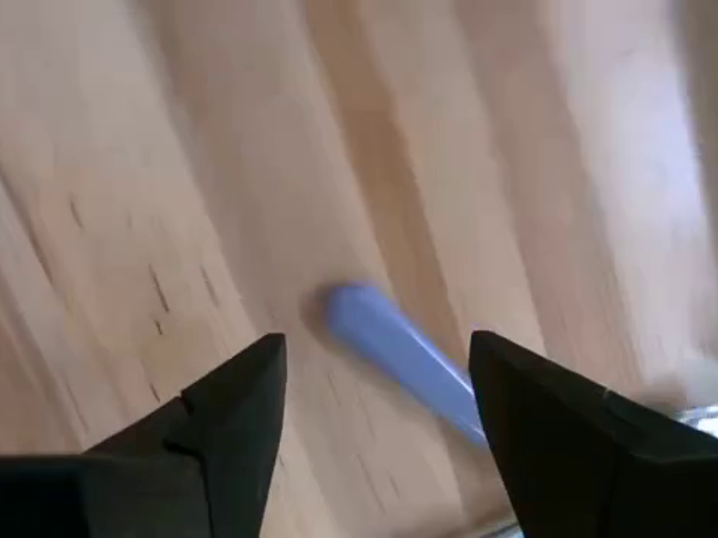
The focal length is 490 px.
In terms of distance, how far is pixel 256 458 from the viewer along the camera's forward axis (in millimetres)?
78

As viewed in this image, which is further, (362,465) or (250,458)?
(362,465)

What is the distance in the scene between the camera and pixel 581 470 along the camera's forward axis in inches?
2.66

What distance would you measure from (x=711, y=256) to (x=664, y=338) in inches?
1.38

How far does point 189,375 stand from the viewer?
14.5 centimetres

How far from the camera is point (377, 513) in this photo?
0.556ft

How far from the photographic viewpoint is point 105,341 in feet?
0.451

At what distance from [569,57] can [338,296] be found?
0.350 ft

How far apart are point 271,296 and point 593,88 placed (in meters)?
0.125

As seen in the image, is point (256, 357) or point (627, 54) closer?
point (256, 357)

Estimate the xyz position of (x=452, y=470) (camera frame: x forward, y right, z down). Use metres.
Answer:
(0.174, 0.033, 0.072)

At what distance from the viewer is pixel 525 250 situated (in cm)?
16.7

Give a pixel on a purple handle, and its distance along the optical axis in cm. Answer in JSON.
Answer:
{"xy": [401, 363], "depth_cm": 16.1}

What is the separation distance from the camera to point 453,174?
0.512ft

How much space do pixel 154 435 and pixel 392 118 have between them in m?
0.116

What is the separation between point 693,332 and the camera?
190 millimetres

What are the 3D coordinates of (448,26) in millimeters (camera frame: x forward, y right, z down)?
(148, 27, -73)

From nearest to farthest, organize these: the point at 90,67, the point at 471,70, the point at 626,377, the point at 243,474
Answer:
the point at 243,474
the point at 90,67
the point at 471,70
the point at 626,377
